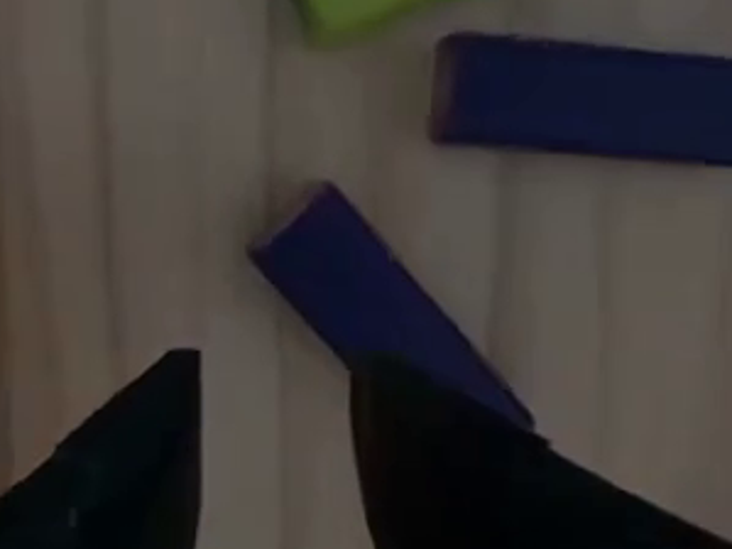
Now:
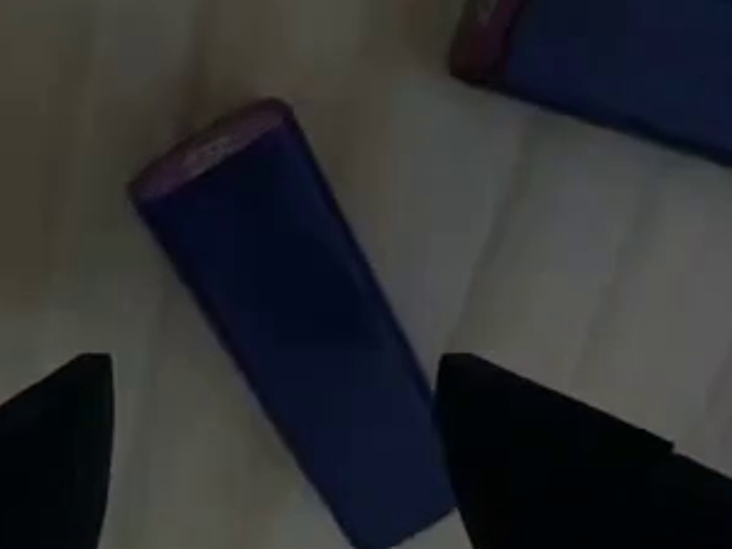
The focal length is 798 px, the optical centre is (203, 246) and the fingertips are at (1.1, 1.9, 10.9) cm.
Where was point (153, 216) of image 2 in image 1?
[261, 256]
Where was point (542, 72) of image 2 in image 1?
[487, 126]
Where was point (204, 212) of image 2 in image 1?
[291, 248]
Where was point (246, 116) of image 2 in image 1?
[304, 188]
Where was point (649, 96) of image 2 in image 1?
[566, 125]
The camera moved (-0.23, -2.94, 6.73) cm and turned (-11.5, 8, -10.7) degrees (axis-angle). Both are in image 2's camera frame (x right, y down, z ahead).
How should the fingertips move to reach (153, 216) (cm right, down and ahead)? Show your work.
In image 1: (261, 256)
Lens distortion: small
Without the rotation = (261, 256) rotated by (11.5, -8, 10.7) degrees = (162, 95)
Shift in y = 95 − 216 = -121 px
Pixels from centre = 95 − 246 = -151 px
Depth = (focal length × move down − pixels from centre × move ahead) ÷ shift = (798 × (-2.94) − (-151) × 6.73) ÷ (-121) = (-2346.12 − (-1016.23)) ÷ (-121) = -1329.89 ÷ (-121) = 11.0 cm
Right of the camera = (x − centre x) × depth ÷ focal length = (153 − 203) × 11.0 ÷ 798 = -0.7 cm
Down from the camera = (y − centre y) × depth ÷ focal length = (216 − 246) × 11.0 ÷ 798 = -0.4 cm
From the fingertips = (right, down, depth) − fingertips = (-0.7, -0.4, 11.0) − (1.1, 1.9, 10.9) = (-1.8, -2.3, 0.1) cm
Would closing now pinch that exact spot? no
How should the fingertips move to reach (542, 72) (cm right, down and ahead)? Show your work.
In image 1: (487, 126)
Lens distortion: small
Without the rotation = (487, 126) rotated by (11.5, -8, 10.7) degrees = (409, 10)
Shift in x = 409 − 542 = -133 px
Pixels from centre = 409 − 203 = 206 px
Depth = (focal length × move right − pixels from centre × move ahead) ÷ shift = (798 × (-0.23) − 206 × 6.73) ÷ (-133) = (-183.54 − 1386.38) ÷ (-133) = -1569.92 ÷ (-133) = 11.8 cm
Right of the camera = (x − centre x) × depth ÷ focal length = (542 − 203) × 11.8 ÷ 798 = 5.0 cm
Down from the camera = (y − centre y) × depth ÷ focal length = (72 − 246) × 11.8 ÷ 798 = -2.6 cm
From the fingertips = (right, down, depth) − fingertips = (5.0, -2.6, 11.8) − (1.1, 1.9, 10.9) = (3.9, -4.5, 0.9) cm
Would closing now pinch that exact spot? no
